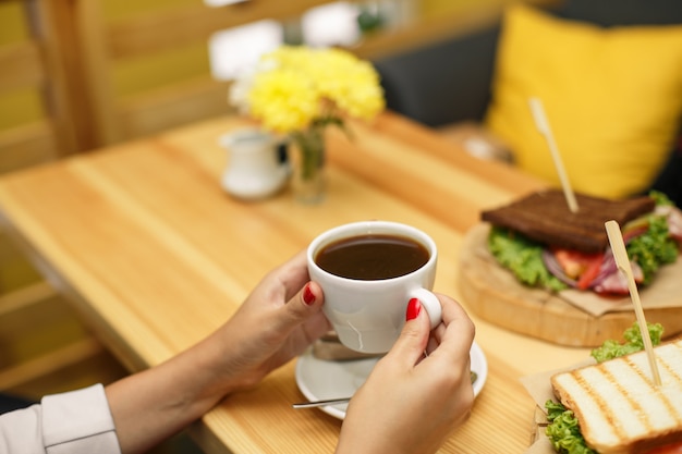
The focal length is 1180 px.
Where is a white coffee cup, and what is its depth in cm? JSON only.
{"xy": [374, 297], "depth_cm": 83.5}
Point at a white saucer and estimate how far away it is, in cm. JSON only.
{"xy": [355, 377], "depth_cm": 93.1}
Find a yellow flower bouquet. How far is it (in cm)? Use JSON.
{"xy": [308, 96], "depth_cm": 114.2}
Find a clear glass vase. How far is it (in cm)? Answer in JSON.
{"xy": [308, 164], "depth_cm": 120.7}
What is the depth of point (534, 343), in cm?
97.3
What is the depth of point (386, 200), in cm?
121.4
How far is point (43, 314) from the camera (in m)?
1.616
